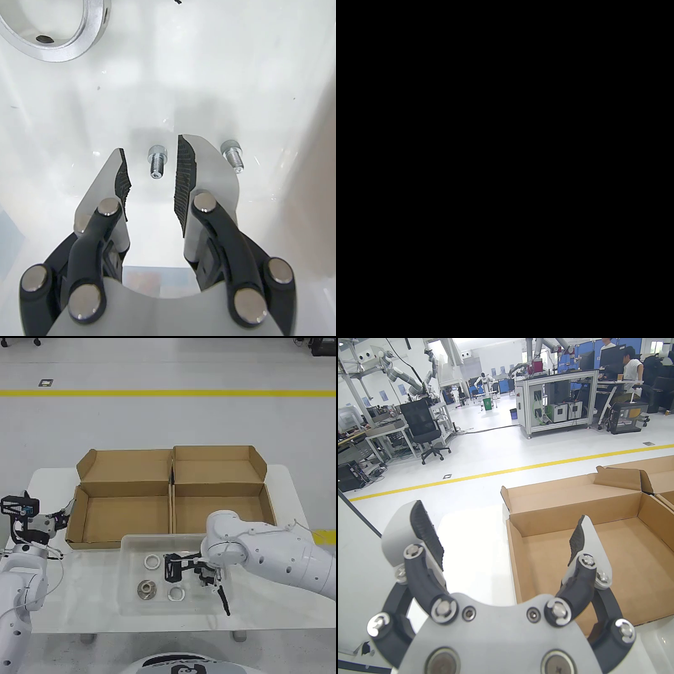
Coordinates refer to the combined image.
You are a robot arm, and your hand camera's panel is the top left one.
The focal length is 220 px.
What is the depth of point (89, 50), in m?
0.108
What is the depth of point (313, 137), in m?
0.130
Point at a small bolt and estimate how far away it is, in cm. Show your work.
Pixel: (155, 161)
Edge pixels: (157, 144), (157, 179)
Size in pixels = 179 - 144 = 35 px
Real size ≈ 2.3 cm
Distance = focal length · real size / size in pixels = 220 · 2.3 / 35 = 14.5 cm
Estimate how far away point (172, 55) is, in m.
0.107
